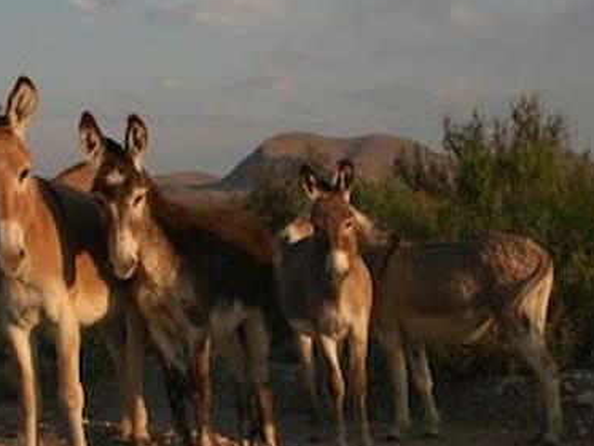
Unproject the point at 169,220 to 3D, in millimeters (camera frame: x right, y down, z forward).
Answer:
(-1072, -20, 10630)

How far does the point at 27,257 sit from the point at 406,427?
5.30 m

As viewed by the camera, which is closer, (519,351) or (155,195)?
(155,195)

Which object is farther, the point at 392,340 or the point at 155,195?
the point at 392,340

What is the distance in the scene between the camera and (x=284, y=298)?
1216 centimetres

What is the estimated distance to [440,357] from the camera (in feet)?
48.0

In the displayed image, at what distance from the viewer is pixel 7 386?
53.2ft

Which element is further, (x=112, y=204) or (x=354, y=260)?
(x=354, y=260)

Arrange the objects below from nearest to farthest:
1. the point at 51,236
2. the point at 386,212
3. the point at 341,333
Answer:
the point at 51,236, the point at 341,333, the point at 386,212

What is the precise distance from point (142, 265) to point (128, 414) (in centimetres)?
173

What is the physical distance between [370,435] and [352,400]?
805mm

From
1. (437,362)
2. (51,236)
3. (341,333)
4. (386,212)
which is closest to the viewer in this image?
(51,236)

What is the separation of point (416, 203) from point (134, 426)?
8.49m

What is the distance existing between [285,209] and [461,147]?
3.01 meters

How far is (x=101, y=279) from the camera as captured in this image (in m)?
10.3

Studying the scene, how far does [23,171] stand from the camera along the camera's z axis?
913cm

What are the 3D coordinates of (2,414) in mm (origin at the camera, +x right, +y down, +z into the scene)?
(-3257, 2122, 13944)

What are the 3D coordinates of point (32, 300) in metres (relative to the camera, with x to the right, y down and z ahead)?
(-1.95, 0.57, 9.34)

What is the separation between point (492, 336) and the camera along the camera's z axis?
14.4m

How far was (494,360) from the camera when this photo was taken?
1452 centimetres

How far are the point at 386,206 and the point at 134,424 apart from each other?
7799mm

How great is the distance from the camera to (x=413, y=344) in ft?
44.7

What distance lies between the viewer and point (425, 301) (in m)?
13.1
